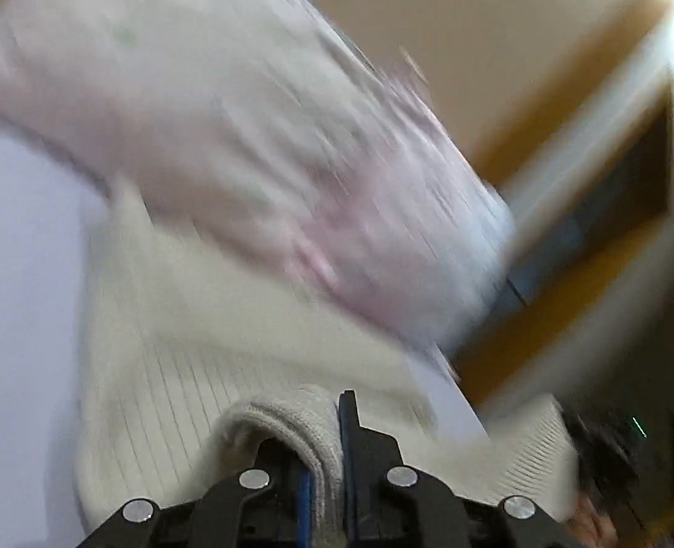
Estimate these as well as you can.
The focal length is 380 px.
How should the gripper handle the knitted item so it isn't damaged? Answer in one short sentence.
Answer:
Hold it gently and move it slowly so the knit doesn't stretch or snag.
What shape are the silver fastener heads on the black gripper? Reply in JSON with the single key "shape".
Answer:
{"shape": "round"}
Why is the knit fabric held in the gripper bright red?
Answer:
It isn't red; the knit fabric in the gripper is cream.
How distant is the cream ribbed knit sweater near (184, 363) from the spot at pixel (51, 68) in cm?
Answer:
30.0
